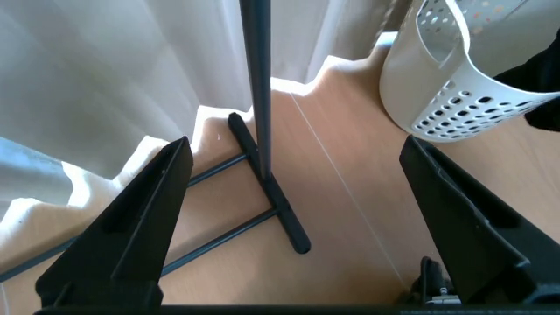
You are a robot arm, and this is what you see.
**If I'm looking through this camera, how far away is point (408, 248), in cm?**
71.5 centimetres

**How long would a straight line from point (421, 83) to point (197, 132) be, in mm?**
572 millimetres

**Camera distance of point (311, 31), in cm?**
62.8 centimetres

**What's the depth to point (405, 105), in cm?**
72.2 centimetres

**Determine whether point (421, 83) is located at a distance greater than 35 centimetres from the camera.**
Yes

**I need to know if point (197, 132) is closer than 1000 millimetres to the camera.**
Yes

